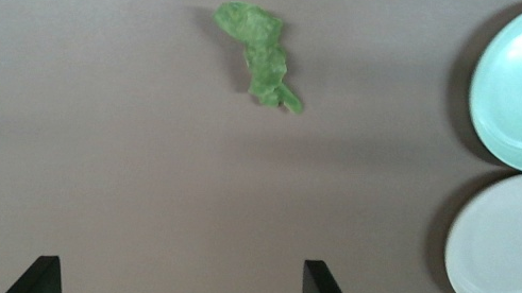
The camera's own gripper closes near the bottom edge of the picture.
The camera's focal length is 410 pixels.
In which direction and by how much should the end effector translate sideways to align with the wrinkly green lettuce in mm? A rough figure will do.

right 63

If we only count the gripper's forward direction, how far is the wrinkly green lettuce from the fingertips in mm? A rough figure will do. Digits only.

264

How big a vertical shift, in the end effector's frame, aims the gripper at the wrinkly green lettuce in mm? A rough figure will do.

up 109

